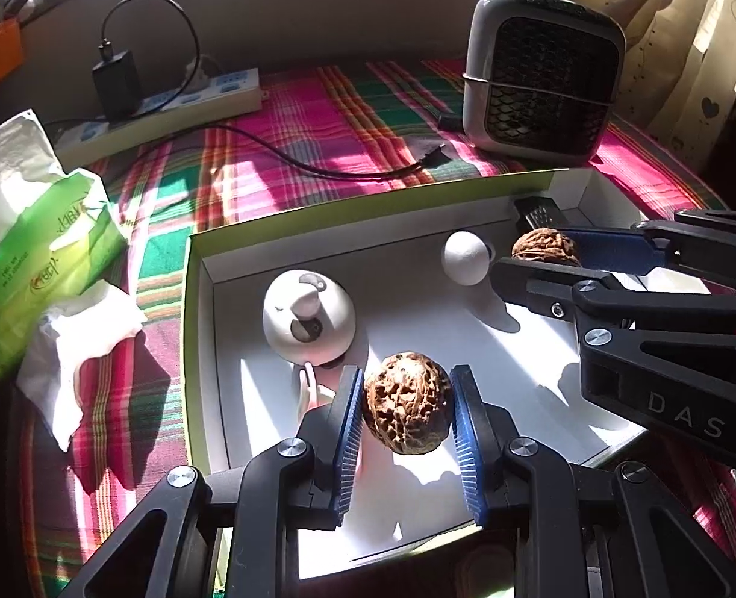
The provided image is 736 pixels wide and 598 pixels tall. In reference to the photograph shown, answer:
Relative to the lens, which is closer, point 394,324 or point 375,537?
point 375,537

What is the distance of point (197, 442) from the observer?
10.8cm

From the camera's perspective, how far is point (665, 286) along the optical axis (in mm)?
162

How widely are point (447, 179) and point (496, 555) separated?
22.2cm

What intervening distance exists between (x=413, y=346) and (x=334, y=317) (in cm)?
3.8

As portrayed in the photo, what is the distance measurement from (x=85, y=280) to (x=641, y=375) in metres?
0.257

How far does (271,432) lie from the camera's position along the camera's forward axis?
13.8cm

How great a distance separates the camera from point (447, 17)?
0.428 meters

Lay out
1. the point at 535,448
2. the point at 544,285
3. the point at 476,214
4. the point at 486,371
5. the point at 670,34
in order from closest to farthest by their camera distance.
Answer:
the point at 535,448 < the point at 544,285 < the point at 486,371 < the point at 476,214 < the point at 670,34

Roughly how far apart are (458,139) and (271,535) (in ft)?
0.972

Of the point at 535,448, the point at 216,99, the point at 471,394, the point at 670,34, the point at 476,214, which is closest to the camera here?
the point at 535,448

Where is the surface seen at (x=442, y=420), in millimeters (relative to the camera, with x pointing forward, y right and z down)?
(100, 21, 35)

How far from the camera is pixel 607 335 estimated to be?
7.6cm

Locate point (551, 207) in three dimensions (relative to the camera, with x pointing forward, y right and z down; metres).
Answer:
(0.187, 0.103, -0.052)

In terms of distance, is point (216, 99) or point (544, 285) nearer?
point (544, 285)

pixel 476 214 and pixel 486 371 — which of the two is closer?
pixel 486 371

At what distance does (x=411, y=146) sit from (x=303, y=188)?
9.4 centimetres

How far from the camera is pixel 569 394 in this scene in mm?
144

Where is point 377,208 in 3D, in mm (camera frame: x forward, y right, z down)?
(180, 5, -45)

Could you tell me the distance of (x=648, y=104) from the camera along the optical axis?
48.9 centimetres

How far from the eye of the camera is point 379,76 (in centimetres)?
38.2

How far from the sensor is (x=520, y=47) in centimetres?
18.9

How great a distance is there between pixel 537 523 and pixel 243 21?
555 mm
